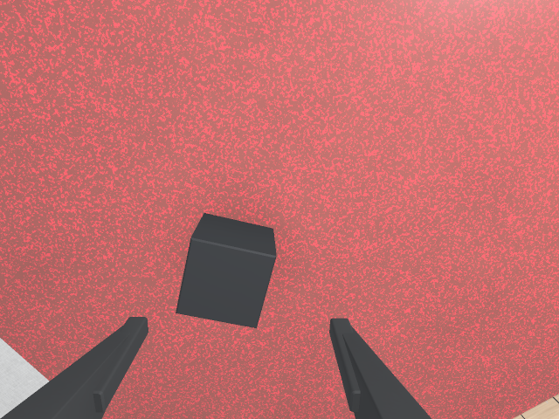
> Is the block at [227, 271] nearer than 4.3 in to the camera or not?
No
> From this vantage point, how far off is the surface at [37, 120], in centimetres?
About 23.8 cm
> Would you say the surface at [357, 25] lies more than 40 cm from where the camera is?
No
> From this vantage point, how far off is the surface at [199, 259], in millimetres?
About 215 mm
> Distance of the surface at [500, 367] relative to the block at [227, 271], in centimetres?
About 28.2 cm
